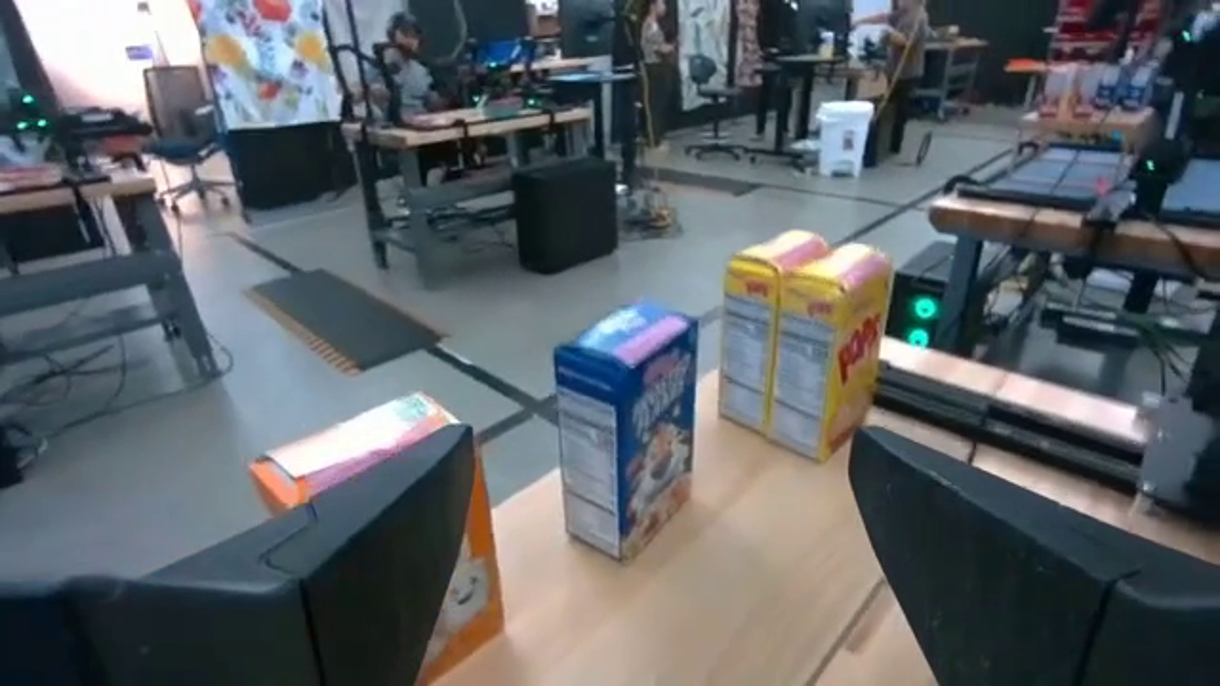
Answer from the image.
the depth move for the yellow box at 835,292 to reach the orange box at 302,467, relative to the camera, is closer
The blue cereal box at 624,368, compared to the orange box at 302,467, appears on the right side in the image.
Sliding the yellow box at 835,292 over to the orange box at 302,467 would move it in the image in this vertical direction: down.
With respect to the yellow box at 835,292, the blue cereal box at 624,368 is positioned to the left in the frame.
